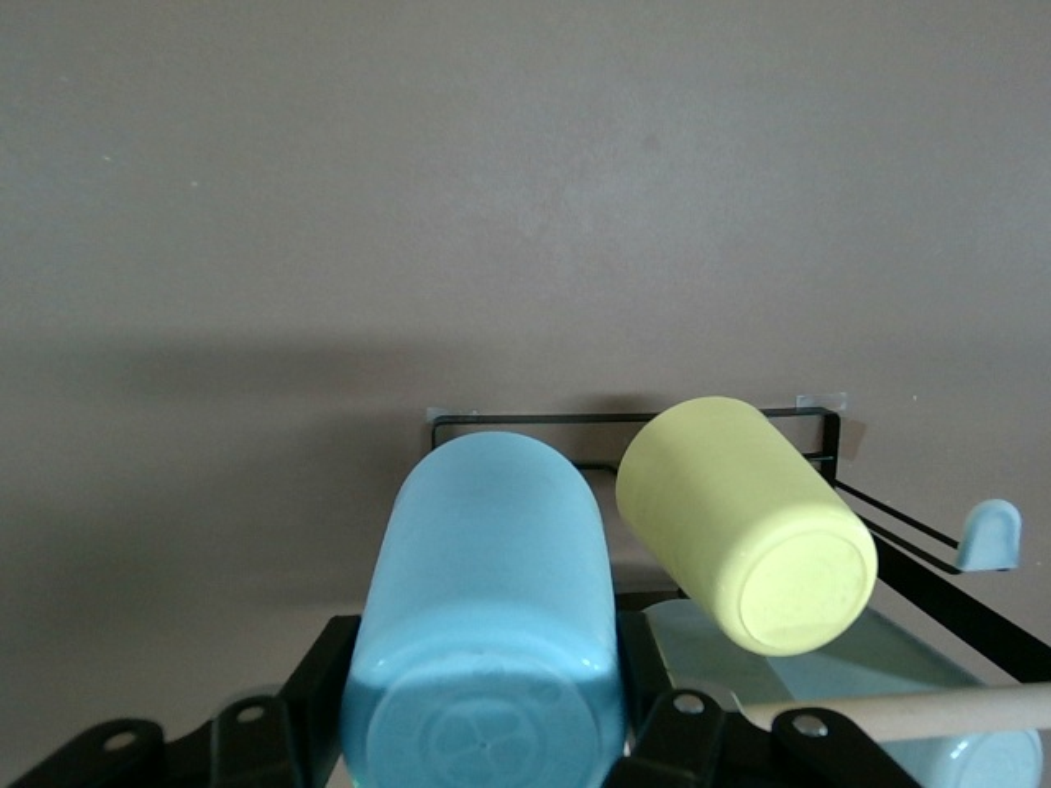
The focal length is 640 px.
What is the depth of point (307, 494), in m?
0.342
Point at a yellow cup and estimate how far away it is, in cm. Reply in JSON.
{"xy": [748, 527], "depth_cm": 21.1}
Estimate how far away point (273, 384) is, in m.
0.328
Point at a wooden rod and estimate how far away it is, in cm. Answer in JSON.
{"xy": [920, 711], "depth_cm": 20.2}
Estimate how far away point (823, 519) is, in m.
0.208
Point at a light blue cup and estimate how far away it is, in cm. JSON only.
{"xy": [485, 608], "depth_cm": 12.4}
